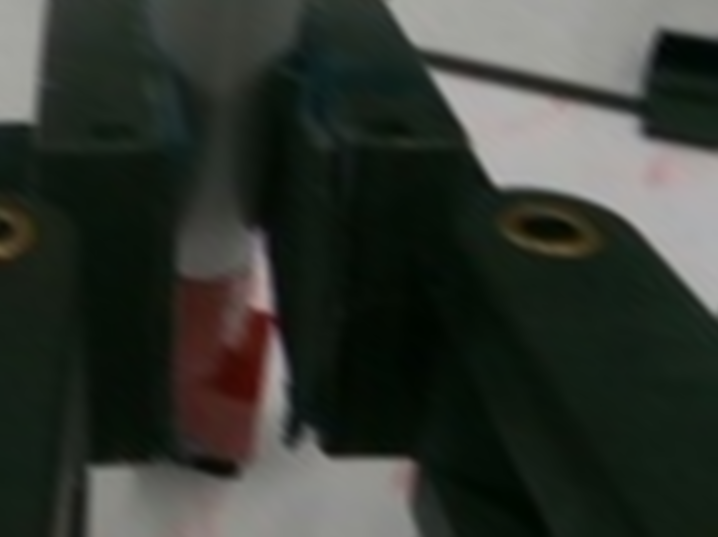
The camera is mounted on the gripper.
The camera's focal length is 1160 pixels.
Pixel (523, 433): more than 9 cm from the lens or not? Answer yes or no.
no
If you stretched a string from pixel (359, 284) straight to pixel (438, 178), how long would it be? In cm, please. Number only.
1.0
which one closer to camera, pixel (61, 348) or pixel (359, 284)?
pixel (61, 348)
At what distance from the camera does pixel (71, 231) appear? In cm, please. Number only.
7.5
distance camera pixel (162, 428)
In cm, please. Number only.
8.7
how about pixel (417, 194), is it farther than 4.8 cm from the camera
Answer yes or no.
yes
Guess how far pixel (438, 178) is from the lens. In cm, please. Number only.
8.4
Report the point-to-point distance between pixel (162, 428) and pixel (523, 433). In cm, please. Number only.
2.9
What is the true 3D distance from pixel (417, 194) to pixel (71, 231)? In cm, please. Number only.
2.5
